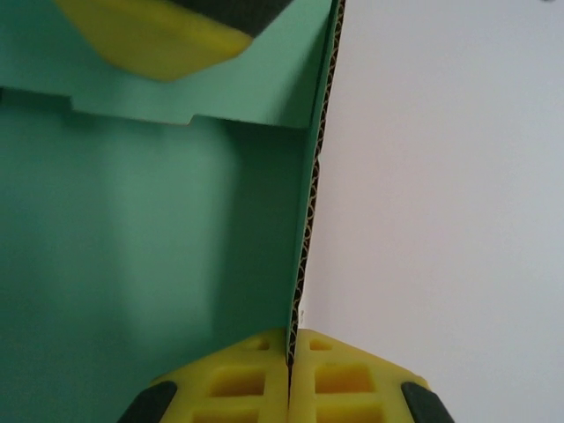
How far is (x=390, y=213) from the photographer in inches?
19.82

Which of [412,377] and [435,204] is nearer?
[412,377]

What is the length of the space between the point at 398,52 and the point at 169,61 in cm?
47.4

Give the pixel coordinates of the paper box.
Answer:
(132, 238)

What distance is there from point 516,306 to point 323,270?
0.268 meters

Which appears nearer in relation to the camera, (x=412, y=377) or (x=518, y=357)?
(x=412, y=377)

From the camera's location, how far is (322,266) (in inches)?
21.69

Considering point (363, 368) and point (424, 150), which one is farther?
point (424, 150)

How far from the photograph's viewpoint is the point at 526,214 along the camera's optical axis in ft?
1.447

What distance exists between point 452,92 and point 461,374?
397 mm

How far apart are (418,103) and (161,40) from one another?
470 millimetres

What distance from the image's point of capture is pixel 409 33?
464 mm

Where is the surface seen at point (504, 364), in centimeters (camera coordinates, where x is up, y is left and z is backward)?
(-21.3, -30.6, -47.2)

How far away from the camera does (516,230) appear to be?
17.60 inches

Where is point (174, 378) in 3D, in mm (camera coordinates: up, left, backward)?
(-32, 21, -65)

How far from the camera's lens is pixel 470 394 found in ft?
1.619

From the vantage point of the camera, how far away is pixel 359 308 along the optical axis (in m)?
0.538

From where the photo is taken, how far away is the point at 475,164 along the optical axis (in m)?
0.456
